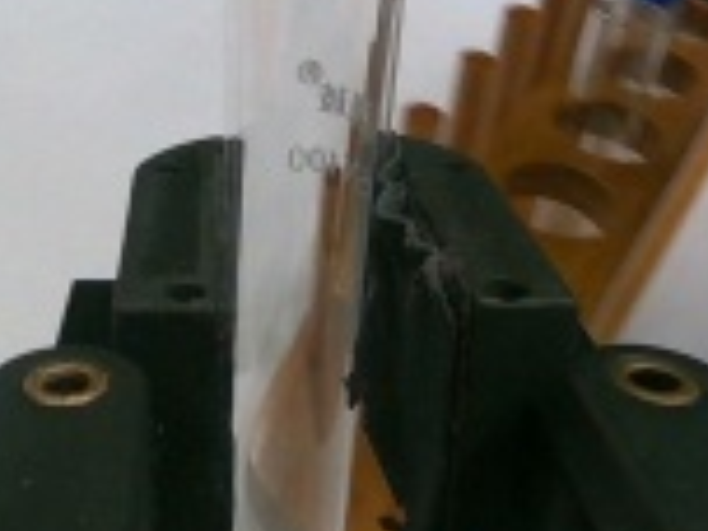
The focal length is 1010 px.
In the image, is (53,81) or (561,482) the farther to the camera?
(53,81)

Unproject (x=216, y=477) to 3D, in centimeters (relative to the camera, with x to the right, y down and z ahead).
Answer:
(-1.2, 1.8, 8.7)

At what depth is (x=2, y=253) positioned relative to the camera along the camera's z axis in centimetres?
28.5

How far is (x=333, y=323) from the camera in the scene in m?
0.086

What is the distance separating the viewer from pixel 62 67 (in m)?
0.360

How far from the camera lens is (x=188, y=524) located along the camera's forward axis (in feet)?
0.289

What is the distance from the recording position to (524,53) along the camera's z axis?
276 millimetres

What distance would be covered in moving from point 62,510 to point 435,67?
1.154 ft

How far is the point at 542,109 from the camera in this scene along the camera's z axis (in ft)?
0.731

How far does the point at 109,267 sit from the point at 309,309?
0.214 meters

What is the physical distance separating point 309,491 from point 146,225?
0.029 metres

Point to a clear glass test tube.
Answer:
(314, 53)

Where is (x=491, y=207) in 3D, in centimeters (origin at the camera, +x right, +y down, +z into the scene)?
(1.2, -0.5, 9.2)

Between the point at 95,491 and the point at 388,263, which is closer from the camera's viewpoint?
the point at 95,491

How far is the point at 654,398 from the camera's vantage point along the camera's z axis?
0.075 m

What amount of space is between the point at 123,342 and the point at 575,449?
3.4cm

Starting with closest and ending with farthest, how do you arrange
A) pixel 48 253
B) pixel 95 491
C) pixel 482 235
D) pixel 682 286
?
1. pixel 95 491
2. pixel 482 235
3. pixel 48 253
4. pixel 682 286

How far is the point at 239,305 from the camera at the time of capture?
8.4 centimetres
